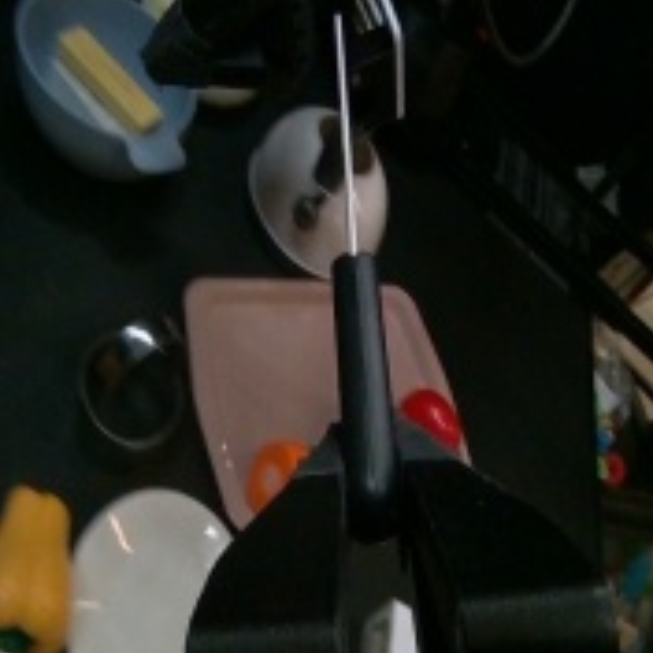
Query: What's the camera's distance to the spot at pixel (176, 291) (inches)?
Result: 16.8 in
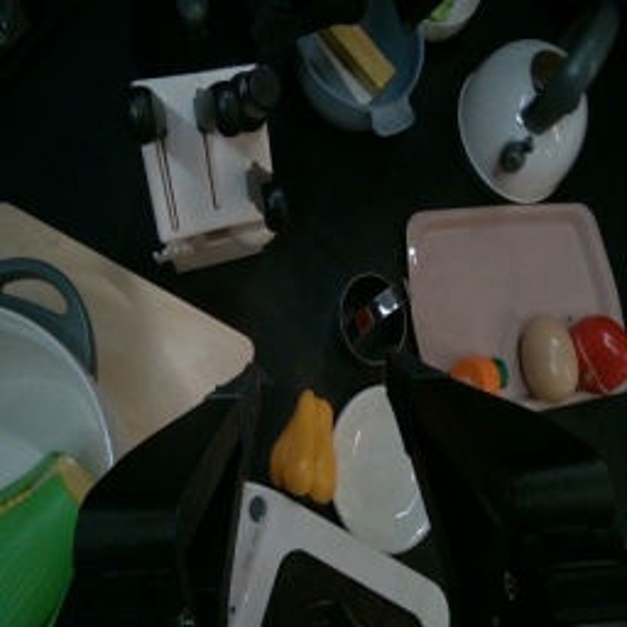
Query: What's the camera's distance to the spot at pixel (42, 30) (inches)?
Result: 12.9 in
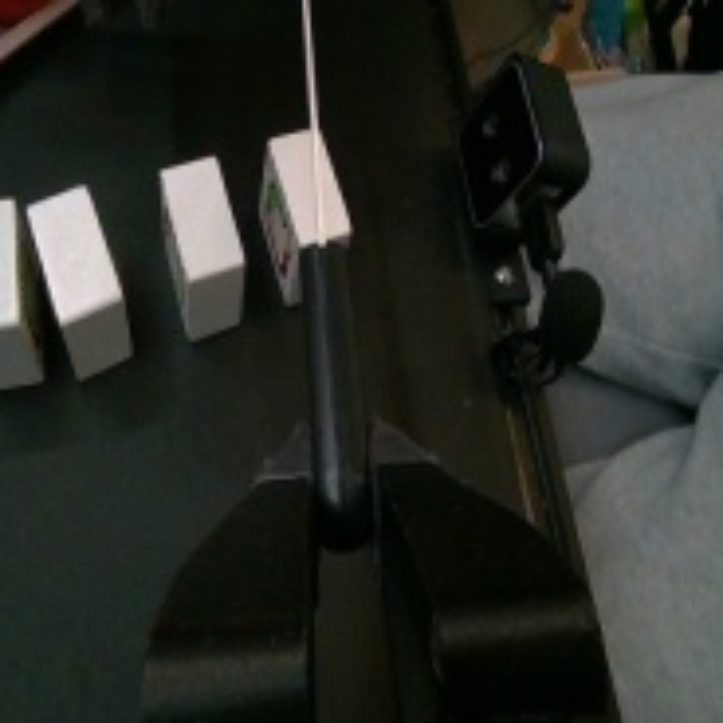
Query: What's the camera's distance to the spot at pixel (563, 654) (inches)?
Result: 2.9 in
